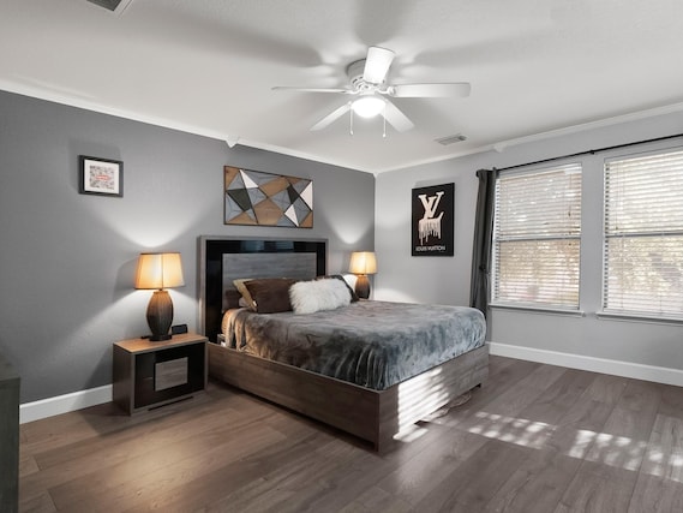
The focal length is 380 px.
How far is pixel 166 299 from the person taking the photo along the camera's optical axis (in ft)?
10.3

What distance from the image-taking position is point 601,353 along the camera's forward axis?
386cm

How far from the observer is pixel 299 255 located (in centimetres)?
462

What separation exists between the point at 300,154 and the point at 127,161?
2023 millimetres

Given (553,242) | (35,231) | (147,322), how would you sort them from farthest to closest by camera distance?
(553,242)
(147,322)
(35,231)

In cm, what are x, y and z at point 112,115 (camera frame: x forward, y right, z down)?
(323, -197, -121)

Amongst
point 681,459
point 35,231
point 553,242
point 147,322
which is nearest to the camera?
point 681,459

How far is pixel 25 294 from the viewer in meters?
2.80

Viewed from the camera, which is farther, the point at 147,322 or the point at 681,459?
the point at 147,322

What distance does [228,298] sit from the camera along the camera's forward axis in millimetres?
3887

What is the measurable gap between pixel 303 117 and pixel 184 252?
5.68ft

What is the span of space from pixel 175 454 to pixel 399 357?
4.98ft

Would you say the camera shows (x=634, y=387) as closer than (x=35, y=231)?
No

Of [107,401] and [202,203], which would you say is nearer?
[107,401]

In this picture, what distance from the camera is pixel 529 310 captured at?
14.1ft

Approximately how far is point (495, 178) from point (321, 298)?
251 cm

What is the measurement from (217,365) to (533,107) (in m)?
3.70

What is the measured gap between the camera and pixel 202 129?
3.79m

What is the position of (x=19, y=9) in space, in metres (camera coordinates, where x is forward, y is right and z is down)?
(1.94, -1.67, -1.28)

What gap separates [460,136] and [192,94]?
2.71 metres

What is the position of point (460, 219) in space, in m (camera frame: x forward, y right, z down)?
(4.88, 1.51, -0.48)

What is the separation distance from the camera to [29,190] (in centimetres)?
281

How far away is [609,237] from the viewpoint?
12.5 ft
